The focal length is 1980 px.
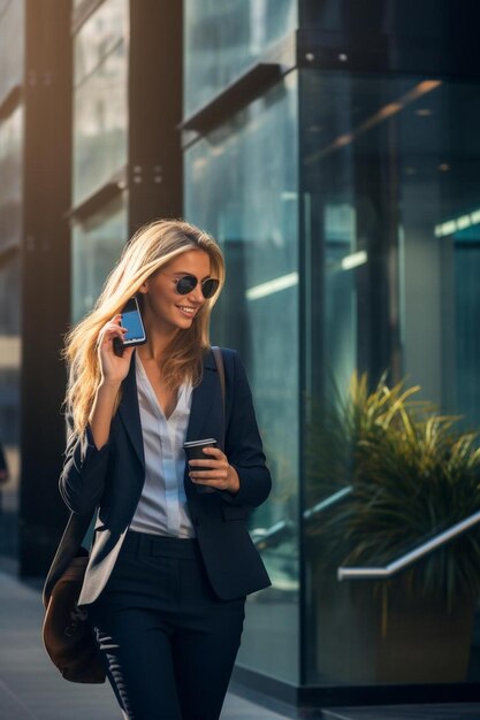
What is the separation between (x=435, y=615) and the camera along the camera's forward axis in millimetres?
9624

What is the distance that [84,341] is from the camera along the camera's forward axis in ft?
15.5

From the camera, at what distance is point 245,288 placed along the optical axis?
11224mm

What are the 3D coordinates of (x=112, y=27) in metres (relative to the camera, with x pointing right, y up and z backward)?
(-1.10, 2.87, -17.06)

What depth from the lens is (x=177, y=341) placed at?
483 centimetres

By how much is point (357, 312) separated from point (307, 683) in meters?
1.85

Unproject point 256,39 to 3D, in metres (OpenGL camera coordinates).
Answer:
(0.09, 1.77, -10.92)

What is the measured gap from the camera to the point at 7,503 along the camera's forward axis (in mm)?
22104

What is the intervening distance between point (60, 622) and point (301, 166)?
5457 millimetres

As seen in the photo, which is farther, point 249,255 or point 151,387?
point 249,255

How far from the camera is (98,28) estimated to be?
18.0m

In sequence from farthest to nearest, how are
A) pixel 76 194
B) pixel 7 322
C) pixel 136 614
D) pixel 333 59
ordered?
pixel 7 322 → pixel 76 194 → pixel 333 59 → pixel 136 614

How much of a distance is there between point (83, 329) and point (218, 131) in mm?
7138

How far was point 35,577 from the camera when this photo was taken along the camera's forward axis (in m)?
20.4

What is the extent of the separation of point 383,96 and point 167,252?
5527mm

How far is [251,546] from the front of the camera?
475cm

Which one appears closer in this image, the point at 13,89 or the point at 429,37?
the point at 429,37

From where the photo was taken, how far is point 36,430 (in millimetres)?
20428

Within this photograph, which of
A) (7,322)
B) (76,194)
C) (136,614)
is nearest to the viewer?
(136,614)

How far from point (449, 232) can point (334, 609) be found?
6.50 feet

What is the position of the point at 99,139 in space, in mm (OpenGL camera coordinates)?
(-1248, 1959, -17612)

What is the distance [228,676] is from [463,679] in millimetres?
5264

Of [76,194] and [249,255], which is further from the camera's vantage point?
[76,194]
